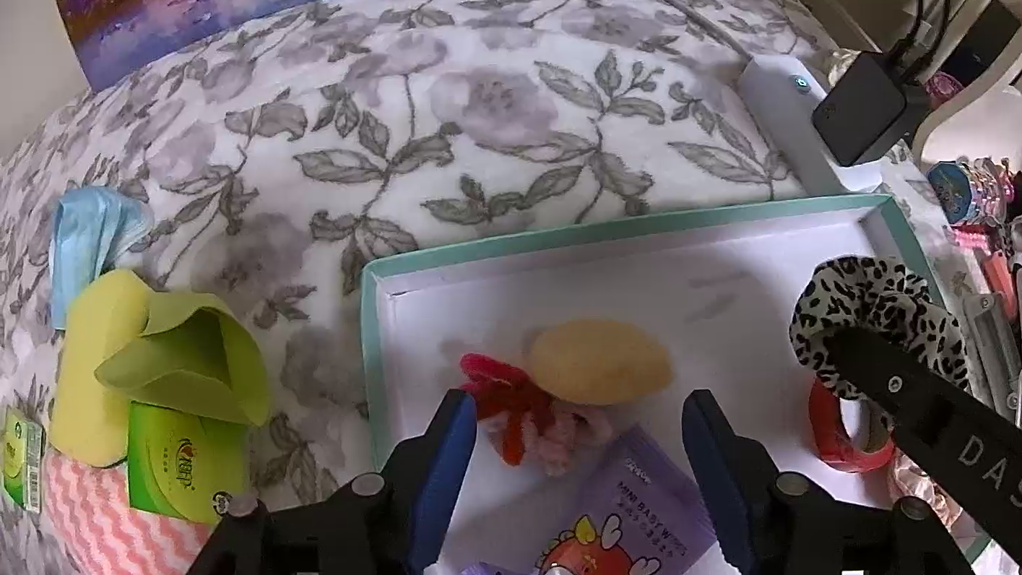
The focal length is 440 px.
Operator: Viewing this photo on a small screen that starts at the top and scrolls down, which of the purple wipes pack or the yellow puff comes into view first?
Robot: the yellow puff
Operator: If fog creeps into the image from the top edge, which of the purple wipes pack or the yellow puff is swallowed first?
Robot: the yellow puff
